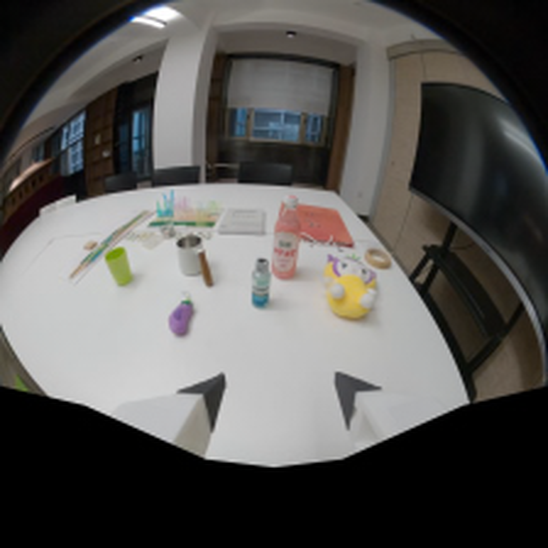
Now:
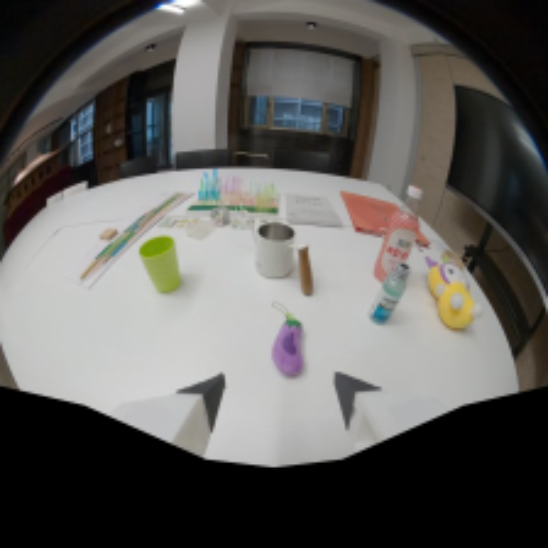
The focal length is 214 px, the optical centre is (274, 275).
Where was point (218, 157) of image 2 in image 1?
[188, 175]
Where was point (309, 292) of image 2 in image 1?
[210, 284]
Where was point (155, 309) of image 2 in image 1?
[113, 295]
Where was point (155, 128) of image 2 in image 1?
[141, 139]
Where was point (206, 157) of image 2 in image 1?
[178, 175]
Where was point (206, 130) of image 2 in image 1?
[184, 145]
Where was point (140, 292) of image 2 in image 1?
[106, 285]
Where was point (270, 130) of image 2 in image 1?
[249, 142]
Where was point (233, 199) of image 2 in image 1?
[182, 216]
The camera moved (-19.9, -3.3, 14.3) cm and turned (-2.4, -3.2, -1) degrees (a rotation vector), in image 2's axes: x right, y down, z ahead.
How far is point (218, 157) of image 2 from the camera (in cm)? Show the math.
In image 1: (188, 175)
Lens distortion: too large to triangulate
Estimated depth ≈ 137.1 cm
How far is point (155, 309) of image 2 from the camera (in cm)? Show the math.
In image 1: (113, 295)
Lens distortion: too large to triangulate
Estimated depth ≈ 34.2 cm
